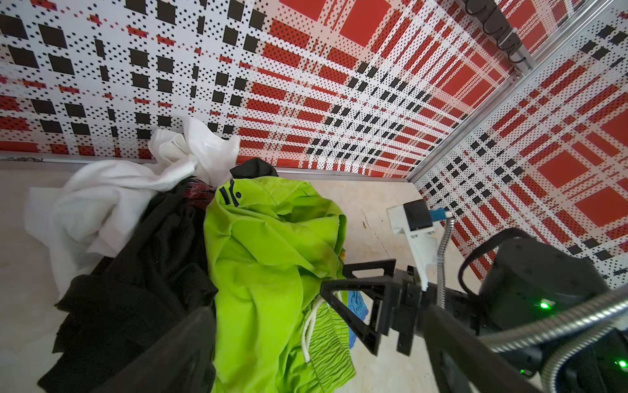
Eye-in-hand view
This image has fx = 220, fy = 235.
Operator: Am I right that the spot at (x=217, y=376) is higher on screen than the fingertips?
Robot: no
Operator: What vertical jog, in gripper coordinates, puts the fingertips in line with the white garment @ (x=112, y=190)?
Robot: 2.2 cm down
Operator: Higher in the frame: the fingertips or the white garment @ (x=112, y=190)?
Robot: the white garment @ (x=112, y=190)
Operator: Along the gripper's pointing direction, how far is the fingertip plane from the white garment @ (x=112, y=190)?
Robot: 17.0 cm
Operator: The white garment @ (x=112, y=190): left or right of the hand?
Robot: left
